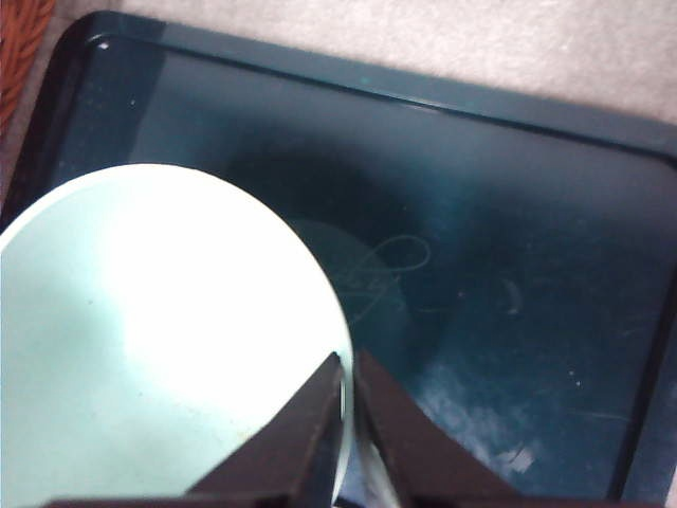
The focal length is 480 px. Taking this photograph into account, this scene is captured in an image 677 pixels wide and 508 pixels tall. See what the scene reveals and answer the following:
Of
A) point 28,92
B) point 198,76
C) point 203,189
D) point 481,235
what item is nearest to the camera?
point 203,189

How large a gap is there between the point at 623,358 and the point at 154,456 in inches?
6.38

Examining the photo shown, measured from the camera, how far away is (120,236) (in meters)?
0.16

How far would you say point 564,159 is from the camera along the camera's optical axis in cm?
16.0

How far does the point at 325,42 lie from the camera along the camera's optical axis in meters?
0.18

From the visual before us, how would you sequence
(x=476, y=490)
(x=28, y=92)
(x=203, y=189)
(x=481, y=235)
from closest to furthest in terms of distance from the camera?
1. (x=476, y=490)
2. (x=203, y=189)
3. (x=481, y=235)
4. (x=28, y=92)

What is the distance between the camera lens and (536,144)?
16.2 cm

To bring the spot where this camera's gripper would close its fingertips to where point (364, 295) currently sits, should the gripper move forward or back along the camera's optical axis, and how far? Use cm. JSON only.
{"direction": "forward", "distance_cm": 4.8}

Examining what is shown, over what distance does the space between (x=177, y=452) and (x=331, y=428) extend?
10.4cm

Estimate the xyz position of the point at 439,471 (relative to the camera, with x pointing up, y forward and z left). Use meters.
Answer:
(-0.033, 0.071, -0.014)

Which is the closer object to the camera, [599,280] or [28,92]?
[599,280]

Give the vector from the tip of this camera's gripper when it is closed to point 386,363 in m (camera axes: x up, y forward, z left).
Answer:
(-0.009, 0.044, -0.013)

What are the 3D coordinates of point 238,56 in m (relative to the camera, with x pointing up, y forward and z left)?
(0.076, 0.187, 0.042)

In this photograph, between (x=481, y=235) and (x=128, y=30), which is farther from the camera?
(x=128, y=30)

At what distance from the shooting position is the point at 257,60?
0.18 metres

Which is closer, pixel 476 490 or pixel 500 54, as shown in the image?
pixel 476 490

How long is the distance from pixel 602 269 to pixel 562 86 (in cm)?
6.4

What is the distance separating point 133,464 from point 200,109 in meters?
0.14

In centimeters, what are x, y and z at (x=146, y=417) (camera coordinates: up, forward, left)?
(-6.1, 17.7, 7.4)

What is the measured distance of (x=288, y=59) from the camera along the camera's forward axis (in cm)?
18.2

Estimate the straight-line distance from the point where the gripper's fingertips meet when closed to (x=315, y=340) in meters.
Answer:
0.04

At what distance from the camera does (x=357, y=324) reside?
171 millimetres

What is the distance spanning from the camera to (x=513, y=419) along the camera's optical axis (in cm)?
15.7

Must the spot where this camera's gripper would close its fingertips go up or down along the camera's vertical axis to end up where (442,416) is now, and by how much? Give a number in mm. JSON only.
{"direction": "down", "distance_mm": 26}

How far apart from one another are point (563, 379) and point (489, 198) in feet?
0.21

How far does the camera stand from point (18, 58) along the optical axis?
20.6 centimetres

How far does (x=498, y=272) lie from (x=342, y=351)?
0.232ft
